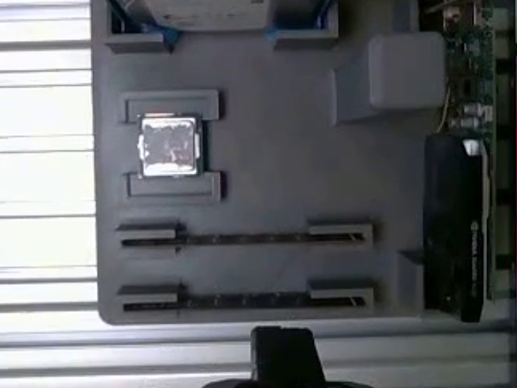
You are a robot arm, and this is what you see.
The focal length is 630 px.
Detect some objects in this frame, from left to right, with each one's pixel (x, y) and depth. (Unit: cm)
- gray plastic block: [122, 43]; 33.8 cm
- silver CPU processor: [169, 146]; 35.8 cm
- gray plastic block: [206, 187]; 36.1 cm
- gray plastic block: [324, 37]; 33.4 cm
- gray plastic block: [394, 72]; 23.5 cm

